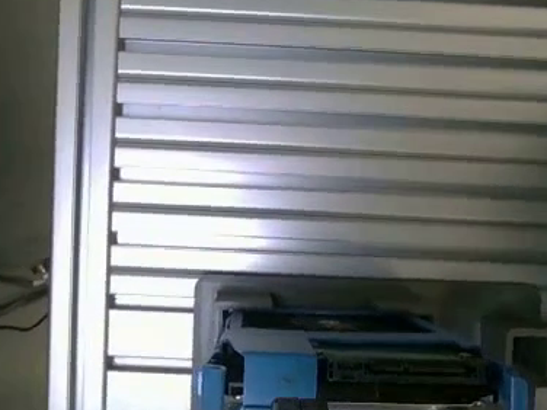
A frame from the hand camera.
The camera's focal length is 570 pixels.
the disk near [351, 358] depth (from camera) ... 210mm
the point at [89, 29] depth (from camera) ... 366mm
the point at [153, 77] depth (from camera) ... 362mm
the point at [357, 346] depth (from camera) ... 230mm
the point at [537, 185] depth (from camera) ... 364mm
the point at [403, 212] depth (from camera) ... 361mm
